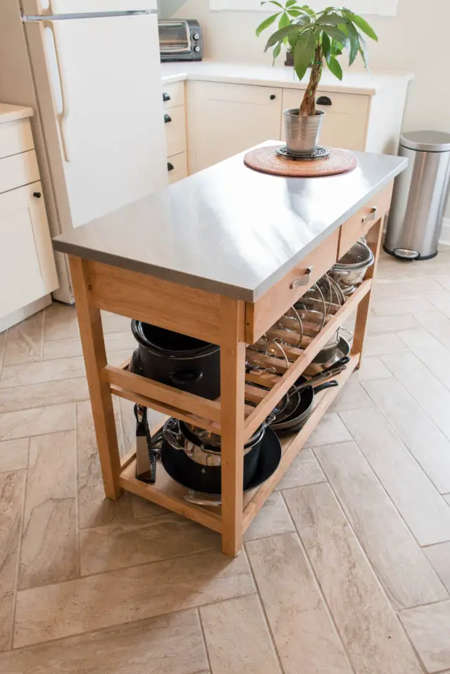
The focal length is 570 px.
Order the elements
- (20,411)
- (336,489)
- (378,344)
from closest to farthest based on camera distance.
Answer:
(336,489) < (20,411) < (378,344)

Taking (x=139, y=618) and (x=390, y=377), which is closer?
(x=139, y=618)

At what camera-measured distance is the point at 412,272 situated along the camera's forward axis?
3221mm

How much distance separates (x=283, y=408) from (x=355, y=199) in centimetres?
72

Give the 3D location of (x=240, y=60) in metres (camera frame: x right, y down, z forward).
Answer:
(0.10, -1.80, 3.71)

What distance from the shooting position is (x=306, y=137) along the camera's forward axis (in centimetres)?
183

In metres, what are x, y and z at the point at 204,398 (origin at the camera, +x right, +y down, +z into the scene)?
(-0.05, 0.16, 1.46)

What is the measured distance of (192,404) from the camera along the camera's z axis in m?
1.39

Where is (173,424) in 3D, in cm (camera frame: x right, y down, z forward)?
(-16, 27, 178)

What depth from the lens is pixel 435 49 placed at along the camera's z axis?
3136 mm

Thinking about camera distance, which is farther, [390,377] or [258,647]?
[390,377]

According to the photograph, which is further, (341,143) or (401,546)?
(341,143)

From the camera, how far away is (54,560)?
1.59 m

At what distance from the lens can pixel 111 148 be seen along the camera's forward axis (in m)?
2.71

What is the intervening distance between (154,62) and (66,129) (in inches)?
27.3

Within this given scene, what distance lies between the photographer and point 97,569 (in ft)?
5.13

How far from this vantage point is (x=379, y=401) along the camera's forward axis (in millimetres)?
2208

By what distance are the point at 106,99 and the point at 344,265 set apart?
4.67 feet

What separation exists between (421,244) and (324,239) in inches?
84.7

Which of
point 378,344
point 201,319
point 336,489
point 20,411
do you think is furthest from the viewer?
point 378,344

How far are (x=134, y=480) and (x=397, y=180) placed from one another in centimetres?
240

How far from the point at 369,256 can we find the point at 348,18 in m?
0.76

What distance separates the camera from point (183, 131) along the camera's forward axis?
3.45 metres
